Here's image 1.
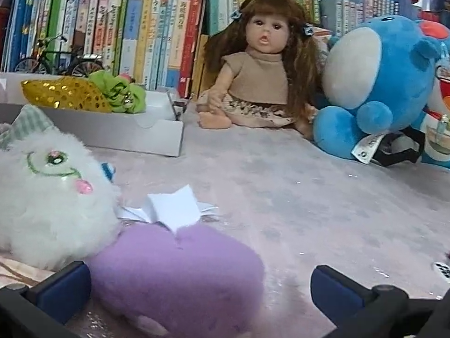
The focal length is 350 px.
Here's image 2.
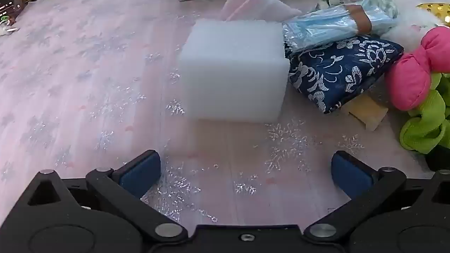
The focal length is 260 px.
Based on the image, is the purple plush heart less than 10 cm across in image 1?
yes
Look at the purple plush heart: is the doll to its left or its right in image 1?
right
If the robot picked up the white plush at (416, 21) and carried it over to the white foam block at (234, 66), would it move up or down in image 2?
down
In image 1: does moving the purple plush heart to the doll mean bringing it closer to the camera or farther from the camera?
farther
